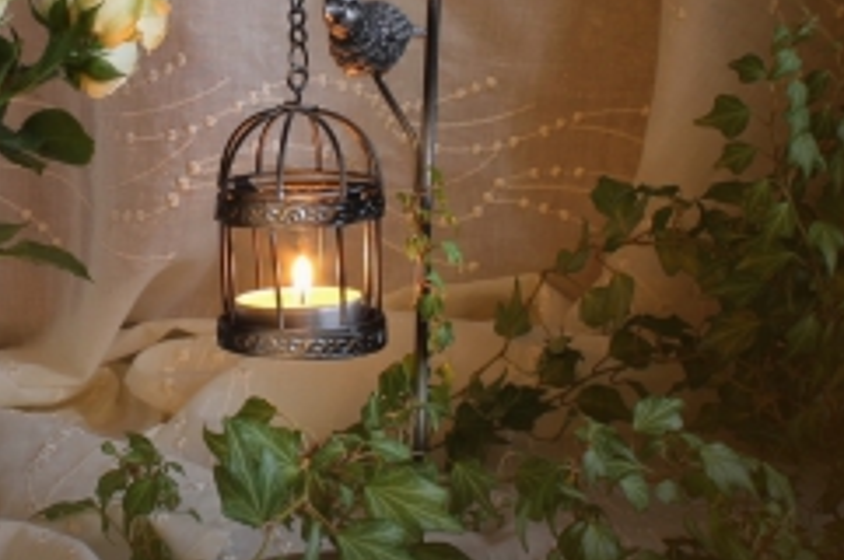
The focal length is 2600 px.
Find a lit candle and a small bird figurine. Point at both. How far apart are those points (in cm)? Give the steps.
Lit candle: pixel (299, 292), depth ≈ 86.1 cm
Small bird figurine: pixel (369, 43), depth ≈ 80.7 cm
Difference in the image plane ≈ 8.3 cm
Depth difference = 86.1 − 80.7 = 5.4 cm
Distance = √(difference in the image plane² + depth difference²) = √(8.3² + 5.4²) = 9.9 cm
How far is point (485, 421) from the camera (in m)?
0.90
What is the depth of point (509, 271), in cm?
105.4
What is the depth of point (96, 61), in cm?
80.1
